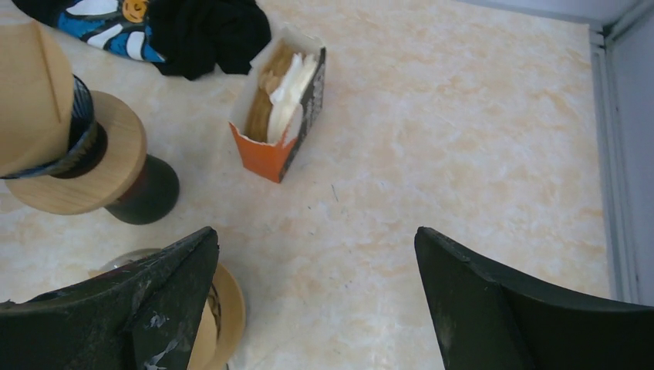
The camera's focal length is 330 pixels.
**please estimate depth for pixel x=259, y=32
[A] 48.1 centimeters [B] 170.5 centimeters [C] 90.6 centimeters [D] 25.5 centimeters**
A

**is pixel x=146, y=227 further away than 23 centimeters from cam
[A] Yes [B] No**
A

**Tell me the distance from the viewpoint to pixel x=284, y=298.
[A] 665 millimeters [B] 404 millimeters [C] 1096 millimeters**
B

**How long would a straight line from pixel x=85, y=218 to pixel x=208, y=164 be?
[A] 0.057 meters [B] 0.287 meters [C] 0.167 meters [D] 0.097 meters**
C

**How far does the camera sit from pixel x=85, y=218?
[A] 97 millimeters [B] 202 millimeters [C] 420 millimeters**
C

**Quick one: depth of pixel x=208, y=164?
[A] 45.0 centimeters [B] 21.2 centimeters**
A

